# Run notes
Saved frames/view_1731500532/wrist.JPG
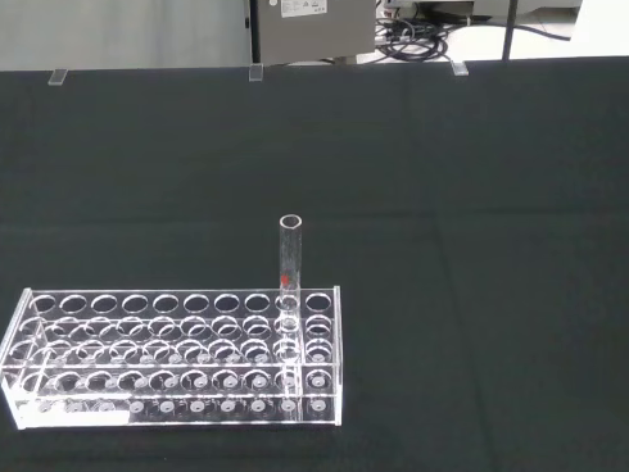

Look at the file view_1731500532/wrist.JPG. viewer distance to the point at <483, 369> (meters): 0.650
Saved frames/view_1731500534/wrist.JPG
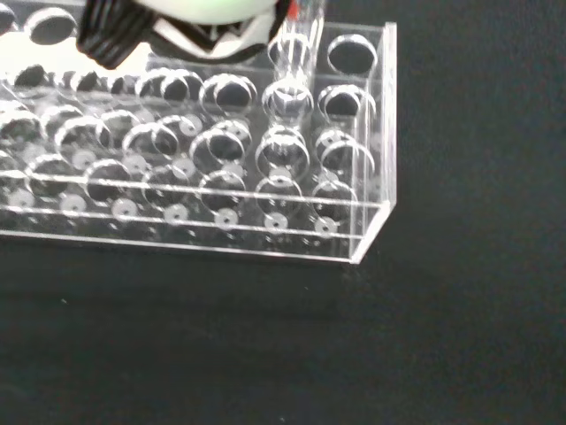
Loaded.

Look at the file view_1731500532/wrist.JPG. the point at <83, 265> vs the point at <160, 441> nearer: point at <160, 441>
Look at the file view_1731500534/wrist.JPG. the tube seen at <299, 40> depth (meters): 0.213
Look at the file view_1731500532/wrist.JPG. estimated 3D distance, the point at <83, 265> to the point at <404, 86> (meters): 0.488
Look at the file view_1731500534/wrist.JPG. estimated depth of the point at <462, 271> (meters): 0.258
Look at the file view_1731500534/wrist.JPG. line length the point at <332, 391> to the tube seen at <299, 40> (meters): 0.147
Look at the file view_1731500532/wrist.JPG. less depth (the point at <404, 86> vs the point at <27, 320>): point at <27, 320>
